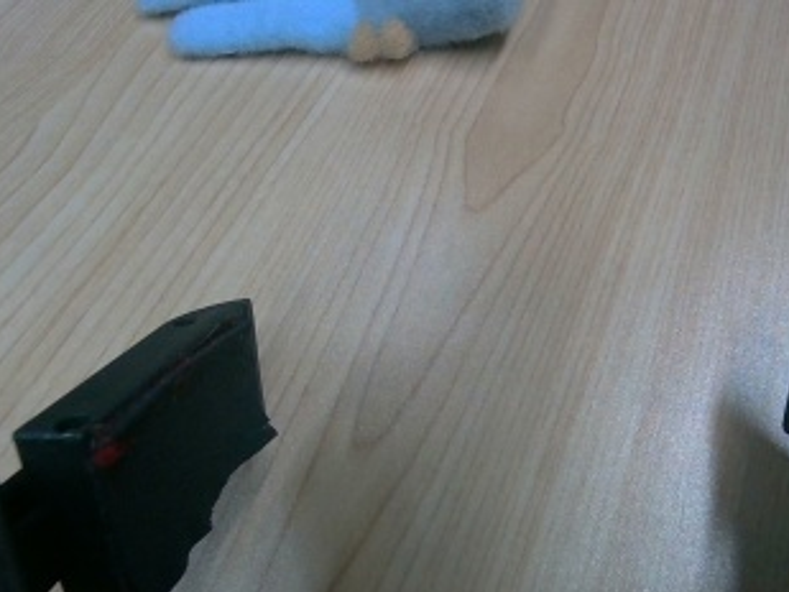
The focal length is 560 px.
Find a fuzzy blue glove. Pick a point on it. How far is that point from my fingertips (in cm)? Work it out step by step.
Where the fingertips would meet: at (519, 343), depth ~ 11.4 cm
Fuzzy blue glove: at (371, 31), depth ~ 15.2 cm
Forward = object depth - fingertip depth = 15.2 - 11.4 = 3.8 cm
Right of the fingertips ~ -3.7 cm
Down from the fingertips ~ -8.3 cm
Straight-line distance = sqrt(forward**2 + right**2 + down**2) = sqrt(3.8**2 + (-3.7)**2 + (-8.3)**2) = 9.8 cm
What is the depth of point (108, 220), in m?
0.137
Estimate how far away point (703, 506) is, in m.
0.095
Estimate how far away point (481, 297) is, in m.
0.118
